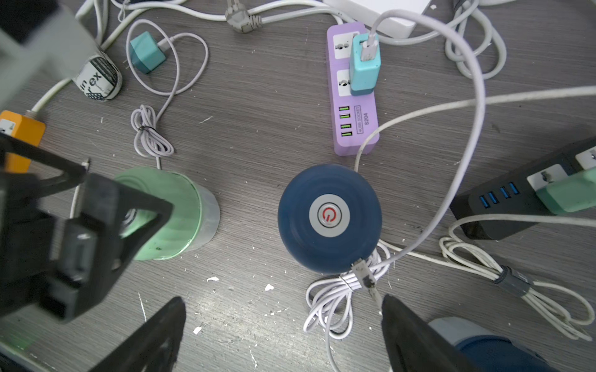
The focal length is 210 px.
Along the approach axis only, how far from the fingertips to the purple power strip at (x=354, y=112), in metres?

roughly 0.200 metres

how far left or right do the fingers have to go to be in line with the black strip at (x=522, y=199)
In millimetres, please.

234 millimetres to the right

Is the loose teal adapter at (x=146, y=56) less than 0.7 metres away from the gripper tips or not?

yep

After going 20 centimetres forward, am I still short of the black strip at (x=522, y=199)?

nope

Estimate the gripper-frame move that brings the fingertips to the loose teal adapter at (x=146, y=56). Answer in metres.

0.215 metres to the left; 0.113 metres up; 0.301 metres forward

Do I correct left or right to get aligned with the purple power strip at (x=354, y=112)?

right

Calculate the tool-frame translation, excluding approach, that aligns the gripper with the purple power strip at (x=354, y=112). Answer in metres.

0.079 metres to the right; 0.052 metres up

